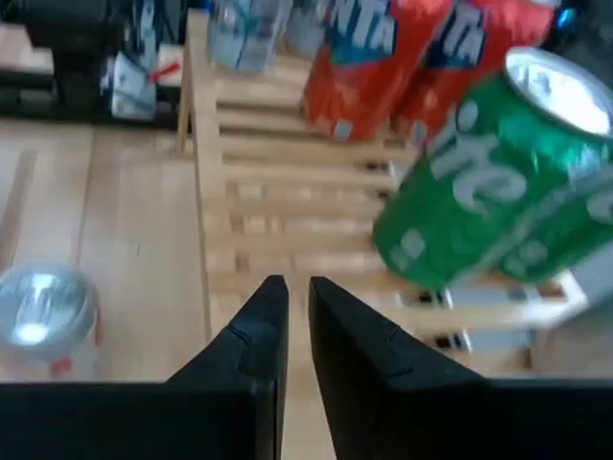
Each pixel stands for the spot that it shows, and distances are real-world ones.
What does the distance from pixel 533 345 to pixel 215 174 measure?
8.31 inches

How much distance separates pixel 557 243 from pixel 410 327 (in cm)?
9.4

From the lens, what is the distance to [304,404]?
19.2 cm

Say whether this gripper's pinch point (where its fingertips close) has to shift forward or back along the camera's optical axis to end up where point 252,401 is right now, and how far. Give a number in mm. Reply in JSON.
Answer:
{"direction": "back", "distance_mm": 72}

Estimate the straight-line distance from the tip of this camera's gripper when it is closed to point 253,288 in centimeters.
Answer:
11.4

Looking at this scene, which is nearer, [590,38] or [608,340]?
[608,340]

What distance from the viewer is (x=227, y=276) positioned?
0.218 metres

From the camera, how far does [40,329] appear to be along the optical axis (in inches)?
8.49

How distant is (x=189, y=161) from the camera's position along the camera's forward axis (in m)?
0.481

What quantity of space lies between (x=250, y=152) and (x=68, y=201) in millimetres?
237

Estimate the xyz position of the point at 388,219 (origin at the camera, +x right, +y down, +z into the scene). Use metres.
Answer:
(0.046, -0.006, 0.239)

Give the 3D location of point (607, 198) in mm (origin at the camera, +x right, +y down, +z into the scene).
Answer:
(146, -15, 216)

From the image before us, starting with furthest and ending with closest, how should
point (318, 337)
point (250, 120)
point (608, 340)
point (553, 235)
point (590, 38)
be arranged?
point (590, 38) → point (250, 120) → point (553, 235) → point (608, 340) → point (318, 337)

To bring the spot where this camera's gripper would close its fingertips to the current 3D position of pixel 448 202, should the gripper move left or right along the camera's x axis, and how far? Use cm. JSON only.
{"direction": "right", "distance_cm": 6.5}

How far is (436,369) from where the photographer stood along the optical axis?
0.208 feet

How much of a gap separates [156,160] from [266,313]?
43.0cm

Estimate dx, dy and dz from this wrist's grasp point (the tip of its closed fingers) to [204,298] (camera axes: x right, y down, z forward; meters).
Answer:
(-0.054, 0.018, 0.106)

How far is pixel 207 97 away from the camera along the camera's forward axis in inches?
11.76

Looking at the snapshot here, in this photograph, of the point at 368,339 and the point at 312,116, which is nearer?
the point at 368,339

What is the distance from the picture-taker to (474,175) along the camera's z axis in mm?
184

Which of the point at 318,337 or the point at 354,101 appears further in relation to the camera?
the point at 354,101

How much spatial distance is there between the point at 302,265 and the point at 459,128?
0.108 meters

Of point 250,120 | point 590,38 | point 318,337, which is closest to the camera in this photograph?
point 318,337

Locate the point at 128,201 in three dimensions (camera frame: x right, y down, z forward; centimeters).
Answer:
(-18.7, -3.0, 42.1)

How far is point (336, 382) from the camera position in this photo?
0.267 ft

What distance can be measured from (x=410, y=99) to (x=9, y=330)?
0.298 meters

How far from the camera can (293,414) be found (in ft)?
0.616
